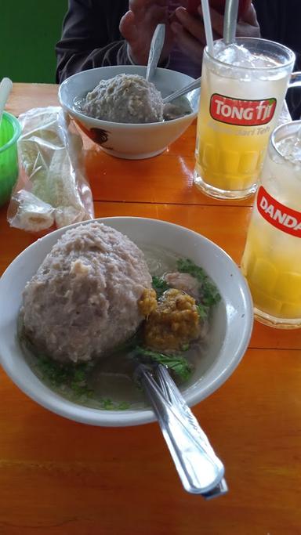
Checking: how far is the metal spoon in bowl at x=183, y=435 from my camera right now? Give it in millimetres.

445 millimetres

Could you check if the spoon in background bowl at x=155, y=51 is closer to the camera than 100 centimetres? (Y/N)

Y

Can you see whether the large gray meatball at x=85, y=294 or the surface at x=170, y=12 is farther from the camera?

the surface at x=170, y=12

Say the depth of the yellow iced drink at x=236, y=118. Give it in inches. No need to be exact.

25 inches

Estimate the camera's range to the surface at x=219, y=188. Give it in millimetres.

699 millimetres

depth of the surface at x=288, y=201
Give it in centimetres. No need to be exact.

53 centimetres

